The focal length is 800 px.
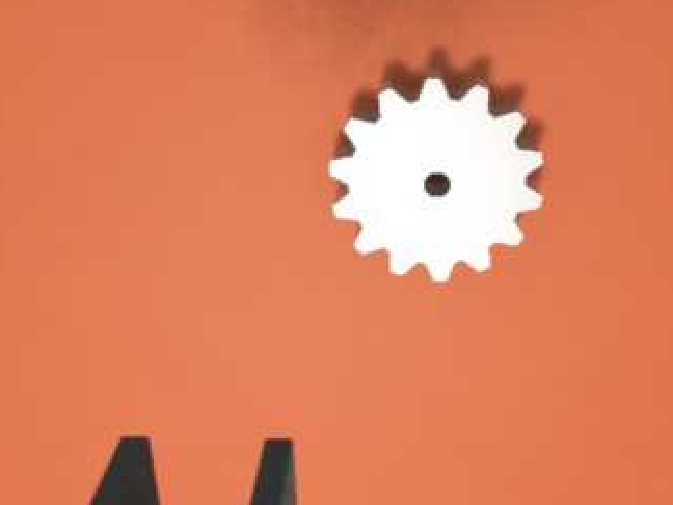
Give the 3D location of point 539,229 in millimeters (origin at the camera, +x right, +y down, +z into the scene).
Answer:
(45, -5, 175)

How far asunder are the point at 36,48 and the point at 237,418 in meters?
0.097

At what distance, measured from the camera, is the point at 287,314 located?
0.189m

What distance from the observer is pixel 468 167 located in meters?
0.161

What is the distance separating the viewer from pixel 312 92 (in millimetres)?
166

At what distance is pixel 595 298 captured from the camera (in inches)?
7.13

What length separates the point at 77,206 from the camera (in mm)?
181

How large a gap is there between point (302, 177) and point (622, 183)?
0.070m

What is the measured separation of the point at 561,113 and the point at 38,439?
151 millimetres

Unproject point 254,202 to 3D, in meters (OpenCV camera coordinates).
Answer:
(-0.018, -0.011, 0.178)

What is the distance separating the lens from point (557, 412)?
196 millimetres

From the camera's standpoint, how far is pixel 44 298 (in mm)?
192

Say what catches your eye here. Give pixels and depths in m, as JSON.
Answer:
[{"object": "gear", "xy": [426, 146], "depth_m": 0.160}]

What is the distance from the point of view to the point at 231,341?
194mm
